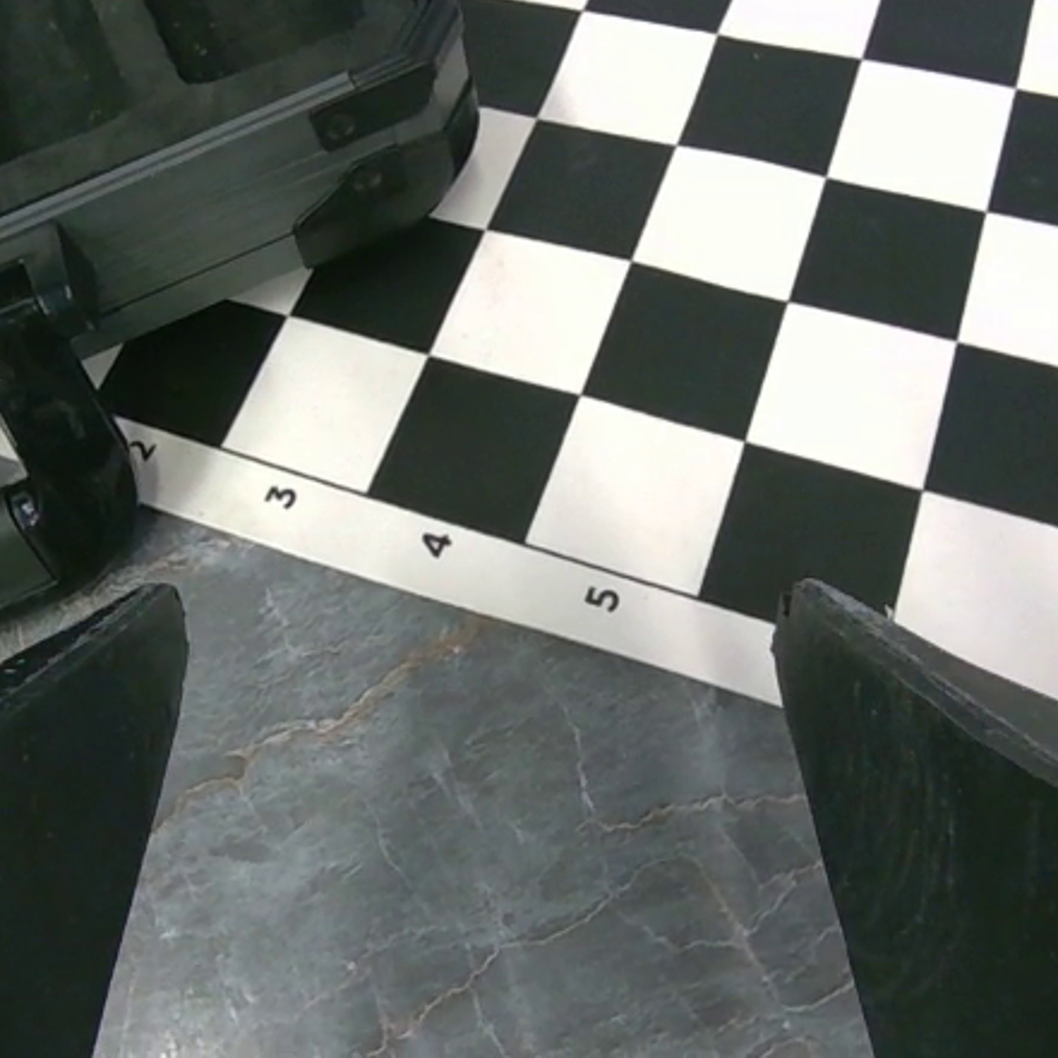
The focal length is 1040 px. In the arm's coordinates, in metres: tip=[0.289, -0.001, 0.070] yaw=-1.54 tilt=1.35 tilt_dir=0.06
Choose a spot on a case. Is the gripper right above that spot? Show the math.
Case: pixel (178, 85)
Going straight down, the gripper lands at: (520, 708)
Gap right in the image: about -0.062 m
Gap up in the image: about 0.113 m
Image right, in the arm's axes = (cos(yaw), sin(yaw)) = (cos(-1.54), sin(-1.54)) = (0.031, -1.000)
Image up, in the arm's axes = (-sin(yaw), cos(yaw)) = (1.000, 0.031)
Move = gap right * image right + gap up * image up = -0.062 * (0.031, -1.000) + 0.113 * (1.000, 0.031) = (0.111, 0.066) m
Target = tip + move = (0.289, -0.001) + (0.111, 0.066) = (0.400, 0.065) m
Length of the move = sqrt(0.111^2 + 0.066^2) = 0.129 m
Lined up (within 0.02 m)? 0.129 >= 0.02, so no
